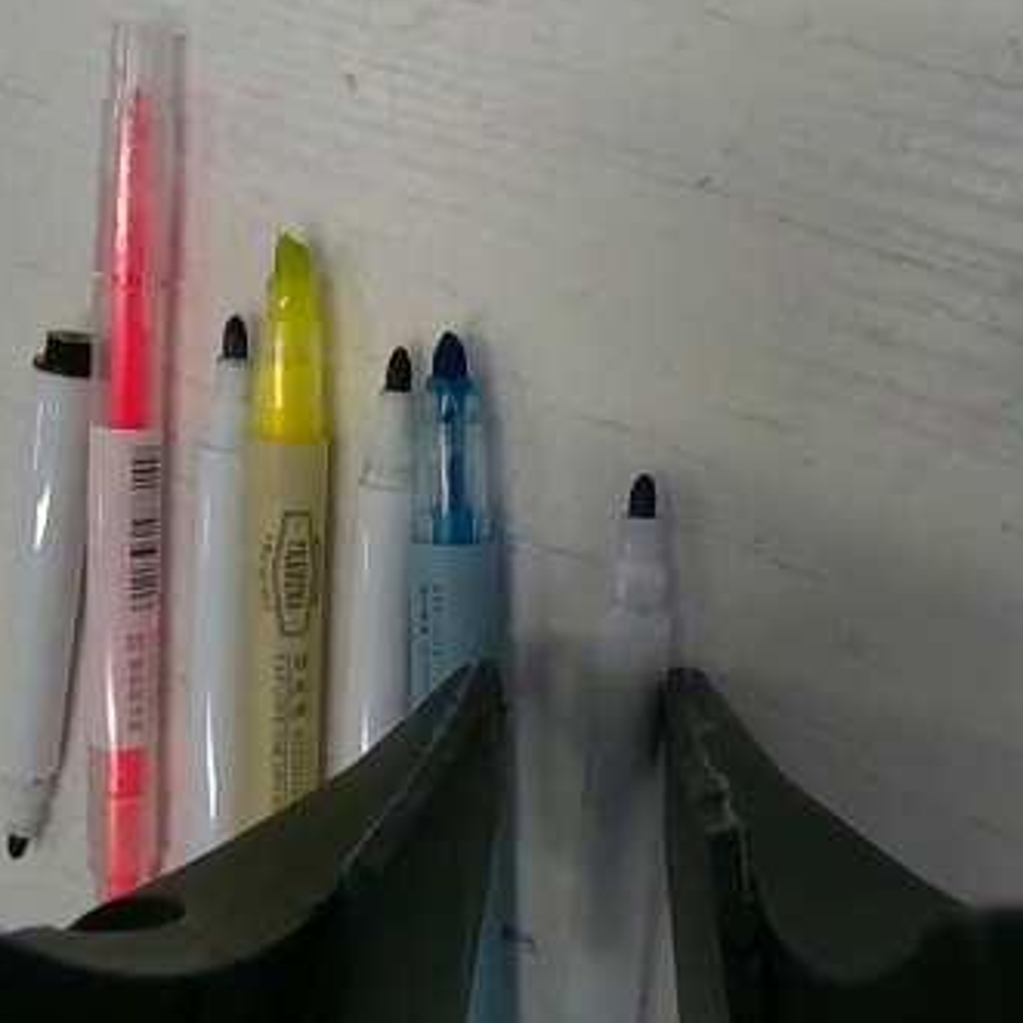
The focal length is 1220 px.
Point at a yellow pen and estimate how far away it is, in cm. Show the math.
Pixel: (282, 684)
Endpoints: (245, 532), (326, 535)
Size in the image = sqrt((326 - 245)^2 + (535 - 532)^2) = 81 px
Physical size ≈ 1.1 cm
Depth = focal length * physical size / size in the image = 1220 * 1.1 / 81 = 16.6 cm
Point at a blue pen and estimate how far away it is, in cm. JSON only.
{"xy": [455, 557], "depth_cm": 15.2}
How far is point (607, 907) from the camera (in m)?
0.157
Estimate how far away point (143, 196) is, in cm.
16.4
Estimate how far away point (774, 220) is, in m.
0.136
